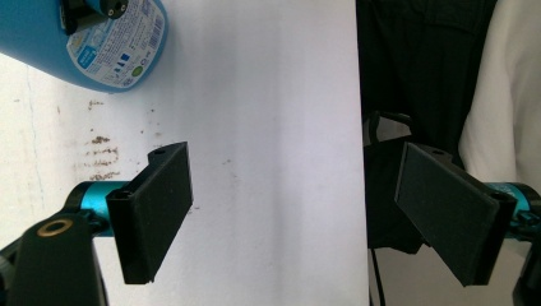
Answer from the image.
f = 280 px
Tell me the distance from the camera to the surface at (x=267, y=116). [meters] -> 0.249 meters
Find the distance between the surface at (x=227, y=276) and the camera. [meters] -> 0.259 meters
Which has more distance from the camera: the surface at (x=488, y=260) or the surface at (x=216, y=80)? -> the surface at (x=216, y=80)
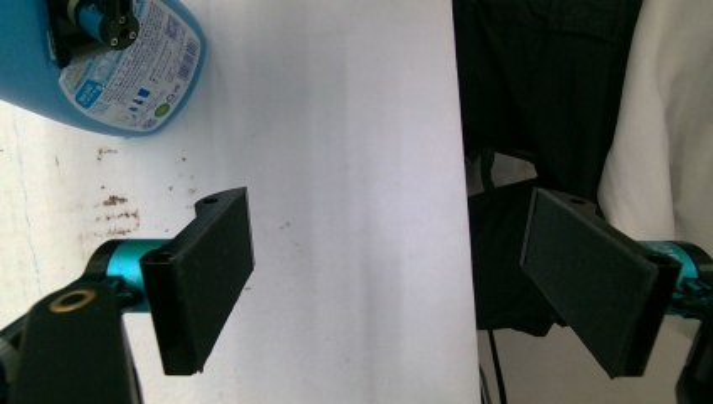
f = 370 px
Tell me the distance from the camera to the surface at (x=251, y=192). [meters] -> 0.247 meters
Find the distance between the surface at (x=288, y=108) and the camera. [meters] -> 0.243 meters
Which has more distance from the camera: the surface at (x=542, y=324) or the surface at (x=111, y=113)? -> the surface at (x=542, y=324)
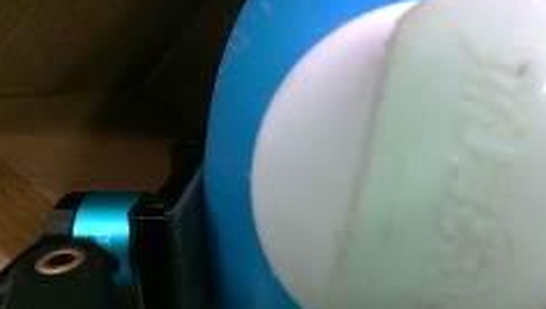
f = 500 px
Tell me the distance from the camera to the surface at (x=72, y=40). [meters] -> 0.138 meters
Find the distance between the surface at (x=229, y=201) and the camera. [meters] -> 0.083 meters
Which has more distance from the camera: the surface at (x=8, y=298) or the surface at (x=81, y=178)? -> the surface at (x=81, y=178)
